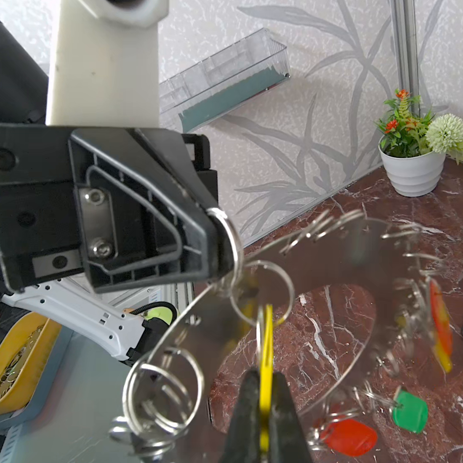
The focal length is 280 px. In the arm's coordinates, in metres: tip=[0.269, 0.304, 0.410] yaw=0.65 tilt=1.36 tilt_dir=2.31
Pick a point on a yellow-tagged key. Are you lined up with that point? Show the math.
Yellow-tagged key: at (265, 352)
Spot straight below the gripper: below the picture
Gap right in the picture ≈ 0.007 m
Gap up in the picture ≈ 0.003 m
Picture right, in the arm's axes = (cos(yaw), sin(yaw)) = (cos(0.65), sin(0.65)) = (0.796, 0.605)
Picture up, in the arm's axes = (-sin(yaw), cos(yaw)) = (-0.605, 0.796)
Move = gap right · picture right + gap up · picture up = 0.007 · (0.796, 0.605) + 0.003 · (-0.605, 0.796) = (0.004, 0.007) m
Target = tip + move = (0.269, 0.304) + (0.004, 0.007) = (0.273, 0.311) m
Distance to move = √(0.004² + 0.007²) = 0.008 m
Lined up (within 0.02 m)? 0.008 < 0.02, so yes
